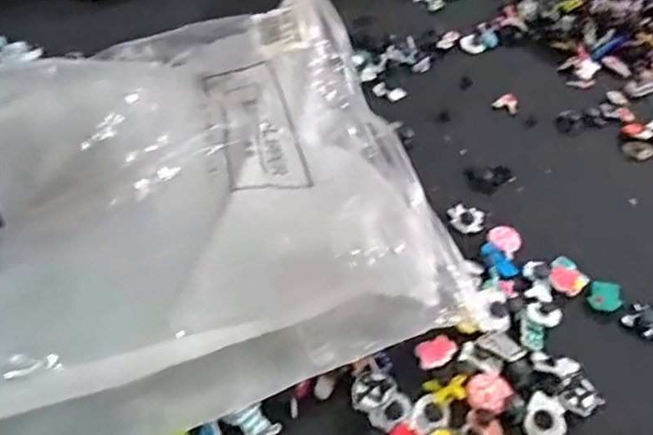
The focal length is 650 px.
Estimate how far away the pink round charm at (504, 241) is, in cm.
47.3
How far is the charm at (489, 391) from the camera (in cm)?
38.6
